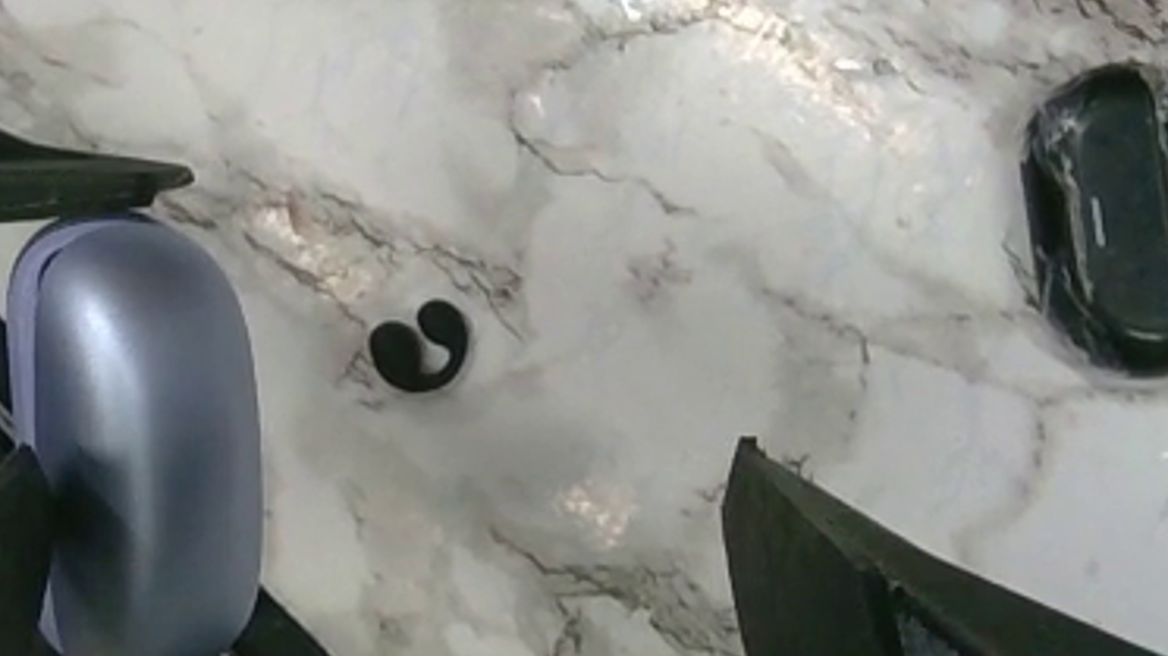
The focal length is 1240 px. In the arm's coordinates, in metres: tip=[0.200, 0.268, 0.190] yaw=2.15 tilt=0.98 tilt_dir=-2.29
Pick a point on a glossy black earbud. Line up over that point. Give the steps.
Glossy black earbud: at (397, 343)
Spot straight below the gripper: (678, 437)
Error right in the image ≈ -0.074 m
Error up in the image ≈ 0.026 m
Image right, in the arm's axes = (cos(yaw), sin(yaw)) = (cos(2.15), sin(2.15)) = (-0.547, 0.837)
Image up, in the arm's axes = (-sin(yaw), cos(yaw)) = (-0.837, -0.547)
Move = error right × image right + error up × image up = -0.074 × (-0.547, 0.837) + 0.026 × (-0.837, -0.547) = (0.019, -0.076) m
New position = tip + move = (0.200, 0.268) + (0.019, -0.076) = (0.219, 0.192) m
Length of the move = √(0.019² + (-0.076)²) = 0.078 m
Lined up already (within 0.02 m)? 0.078 ≥ 0.02, so no
